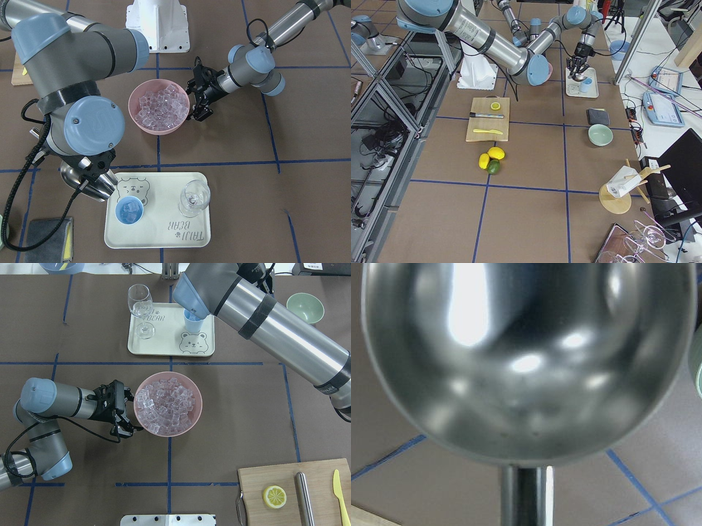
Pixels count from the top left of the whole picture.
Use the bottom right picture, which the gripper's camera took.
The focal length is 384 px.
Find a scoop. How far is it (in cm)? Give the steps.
Position in the image: (527, 308)
Endpoints: (371, 358), (682, 358)
Apparent span = 682 - 371 = 311 px
True span ≈ 9.9 cm
Distance = focal length * true span / apparent span = 384 * 9.9 / 311 = 12.2 cm
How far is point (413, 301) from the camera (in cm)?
11.6
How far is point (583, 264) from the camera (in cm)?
11.8
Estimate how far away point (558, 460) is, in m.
0.11
